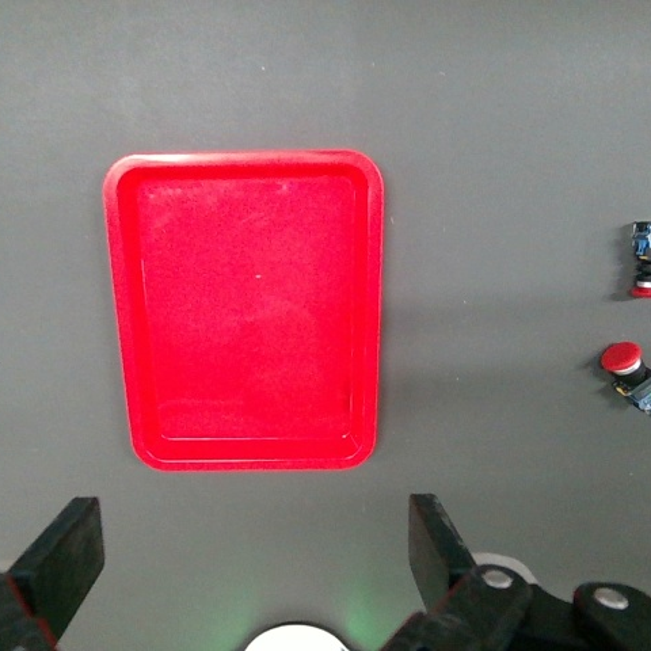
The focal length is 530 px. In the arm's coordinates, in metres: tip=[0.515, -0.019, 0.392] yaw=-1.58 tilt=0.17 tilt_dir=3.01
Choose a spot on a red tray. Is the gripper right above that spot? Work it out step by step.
Red tray: at (246, 251)
Going straight down, the gripper lands at: (288, 295)
Offset right in the picture ≈ -0.041 m
Offset up in the picture ≈ 0.047 m
Picture right, in the arm's axes = (cos(yaw), sin(yaw)) = (cos(-1.58), sin(-1.58)) = (-0.009, -1.000)
Picture up, in the arm's axes = (-sin(yaw), cos(yaw)) = (1.000, -0.009)
Move = offset right × picture right + offset up × picture up = -0.041 × (-0.009, -1.000) + 0.047 × (1.000, -0.009) = (0.047, 0.041) m
New position = tip + move = (0.515, -0.019) + (0.047, 0.041) = (0.562, 0.022) m
Length of the move = √(0.047² + 0.041²) = 0.062 m
Lined up (within 0.02 m)? 0.062 ≥ 0.02, so no
